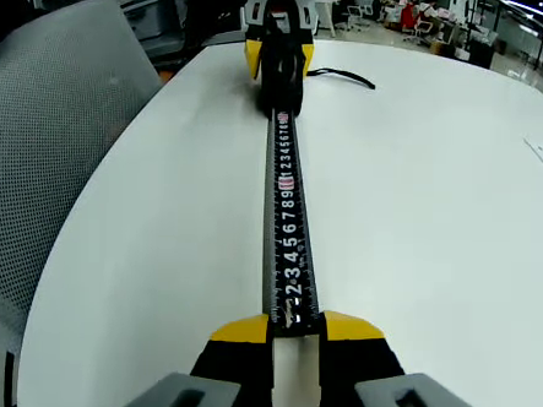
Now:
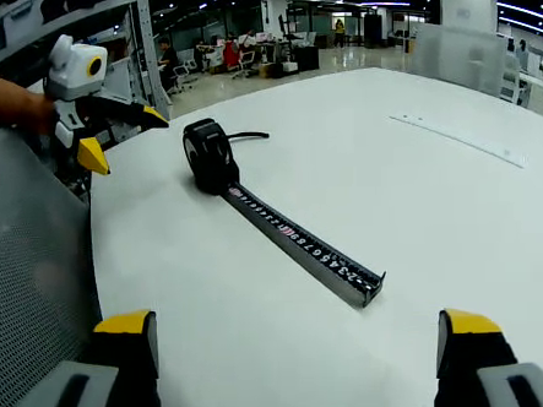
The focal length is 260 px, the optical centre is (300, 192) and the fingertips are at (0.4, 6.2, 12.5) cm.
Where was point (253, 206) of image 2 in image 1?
[282, 138]
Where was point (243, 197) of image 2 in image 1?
[283, 126]
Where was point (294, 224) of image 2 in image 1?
[300, 181]
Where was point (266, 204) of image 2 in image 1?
[298, 143]
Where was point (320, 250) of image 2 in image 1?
[295, 228]
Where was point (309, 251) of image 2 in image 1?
[281, 221]
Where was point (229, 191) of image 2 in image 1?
[276, 115]
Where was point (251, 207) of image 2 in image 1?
[279, 139]
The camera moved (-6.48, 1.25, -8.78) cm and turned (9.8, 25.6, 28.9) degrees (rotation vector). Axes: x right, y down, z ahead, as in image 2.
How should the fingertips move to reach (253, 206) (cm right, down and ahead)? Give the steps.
In image 1: (282, 138)
Lens distortion: small
Corrected for the turn = (282, 138) rotated by (-9.8, -25.6, -28.9) degrees = (142, 227)
Disparity in x = 142 − 253 = -111 px
Pixels from centre = 142 − 300 = -158 px
Depth = (focal length × move right − pixels from centre × move ahead) / disparity = (260 × (-6.48) − (-158) × (-8.78)) / (-111) = (-1684.8 − 1387.24) / (-111) = -3072.04 / (-111) = 27.7 cm
Right of the camera ≈ -5.2 cm
Down from the camera ≈ 1.5 cm
Offset = (right, down, depth) − fingertips = (-5.2, 1.5, 27.7) − (0.4, 6.2, 12.5) = (-5.6, -4.7, 15.2) cm
Would closing now pinch that exact spot? no
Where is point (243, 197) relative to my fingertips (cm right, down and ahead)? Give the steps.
In image 1: (283, 126)
Lens distortion: small
Corrected for the turn = (283, 126) rotated by (-9.8, -25.6, -28.9) degrees = (137, 214)
Disparity in x = 137 − 243 = -106 px
Pixels from centre = 137 − 300 = -163 px
Depth = (focal length × move right − pixels from centre × move ahead) / disparity = (260 × (-6.48) − (-163) × (-8.78)) / (-106) = (-1684.8 − 1431.14) / (-106) = -3115.94 / (-106) = 29.4 cm
Right of the camera ≈ -6.6 cm
Down from the camera ≈ 0.6 cm
Offset = (right, down, depth) − fingertips = (-6.6, 0.6, 29.4) − (0.4, 6.2, 12.5) = (-7.0, -5.6, 16.9) cm
Would closing now pinch that exact spot? no
